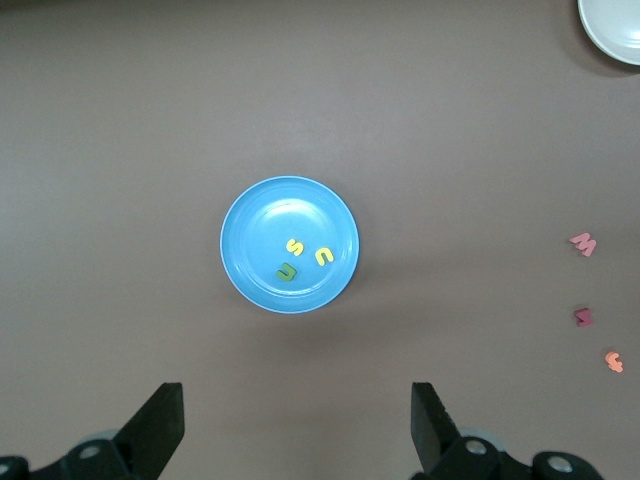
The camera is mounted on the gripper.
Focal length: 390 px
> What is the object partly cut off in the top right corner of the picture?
It is a white dish, such as a plate or bowl.
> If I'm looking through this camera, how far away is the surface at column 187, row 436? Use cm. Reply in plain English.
Somewhere near 62.2 centimetres.
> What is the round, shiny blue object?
It is a plate.
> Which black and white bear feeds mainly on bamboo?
The giant panda feeds mainly on bamboo.
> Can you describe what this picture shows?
A blue plate holding small yellow and green letters sits on a grey surface, with a few pink, red and orange letters to the right, part of a white dish in a corner, and two black gripper fingers at the bottom.
